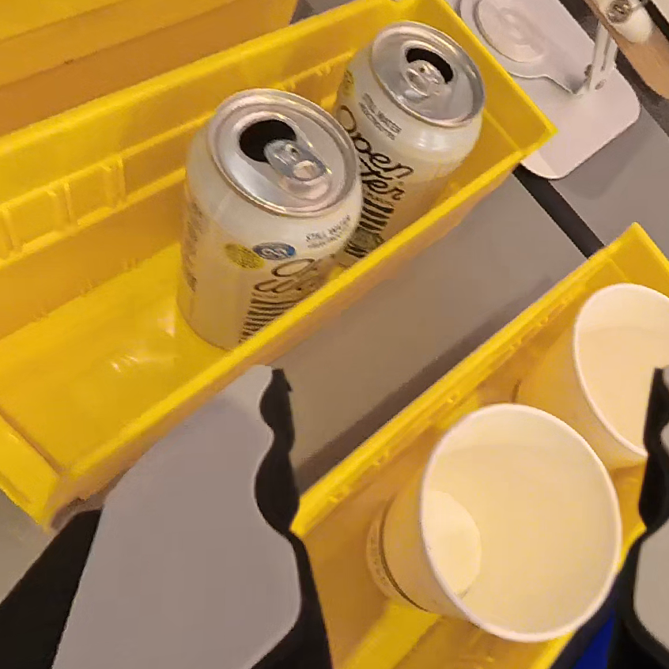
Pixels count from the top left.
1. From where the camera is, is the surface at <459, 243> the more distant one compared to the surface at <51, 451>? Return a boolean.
true
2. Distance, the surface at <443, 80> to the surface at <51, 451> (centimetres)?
24.0cm
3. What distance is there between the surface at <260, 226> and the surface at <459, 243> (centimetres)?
20.4cm
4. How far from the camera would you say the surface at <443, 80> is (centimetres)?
29.5cm
